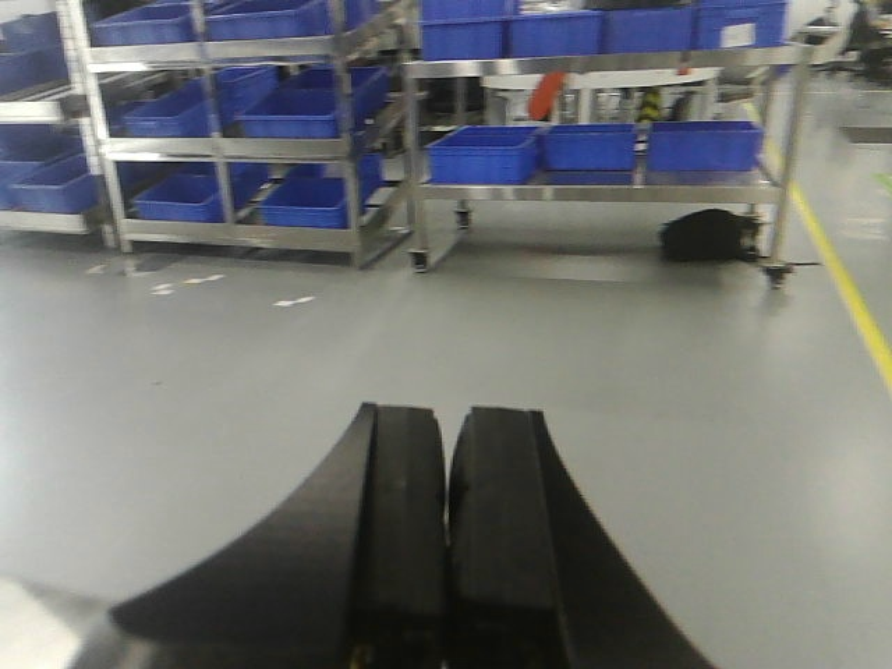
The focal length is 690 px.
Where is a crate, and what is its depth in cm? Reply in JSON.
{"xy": [691, 145], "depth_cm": 286.0}
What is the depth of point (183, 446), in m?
1.821
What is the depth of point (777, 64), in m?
2.397
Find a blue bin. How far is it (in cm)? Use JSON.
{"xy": [602, 145], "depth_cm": 297.6}
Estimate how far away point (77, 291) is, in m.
2.901
